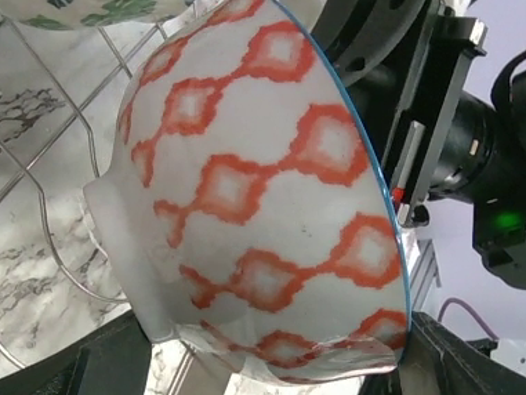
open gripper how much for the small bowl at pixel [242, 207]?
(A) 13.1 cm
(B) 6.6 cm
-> B
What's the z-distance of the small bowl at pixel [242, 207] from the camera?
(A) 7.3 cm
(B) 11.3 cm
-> B
